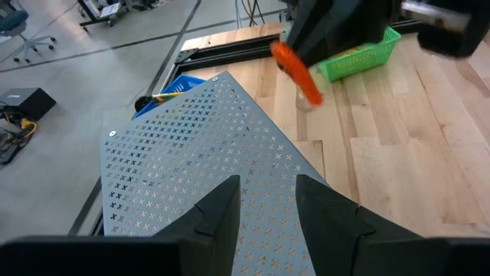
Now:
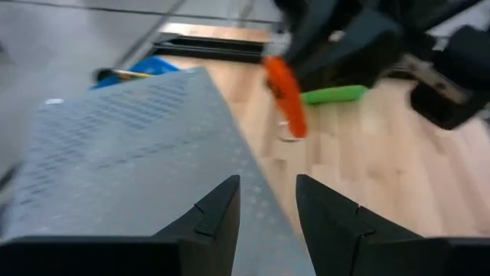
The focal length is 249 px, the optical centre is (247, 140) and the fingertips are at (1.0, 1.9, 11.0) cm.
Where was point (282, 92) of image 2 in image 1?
[290, 70]
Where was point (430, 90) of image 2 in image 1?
[434, 28]
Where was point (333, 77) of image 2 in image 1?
[338, 43]
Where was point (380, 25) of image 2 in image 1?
out of view
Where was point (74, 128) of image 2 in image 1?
[132, 151]
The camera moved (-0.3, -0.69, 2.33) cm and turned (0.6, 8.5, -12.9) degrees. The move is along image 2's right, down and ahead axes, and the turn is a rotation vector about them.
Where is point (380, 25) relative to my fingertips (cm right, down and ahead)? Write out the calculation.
In image 1: out of view, so can't triangulate
Depth ≈ 14.4 cm
Right of the camera = (x - centre x) · depth / focal length = (380 - 247) · 14.4 / 249 = 7.7 cm
Down from the camera = (y - centre y) · depth / focal length = (25 - 140) · 14.4 / 249 = -6.7 cm
Offset = (right, down, depth) - fingertips = (7.7, -6.7, 14.4) - (1.0, 1.9, 11.0) = (6.7, -8.6, 3.4) cm
Between the fingers? no
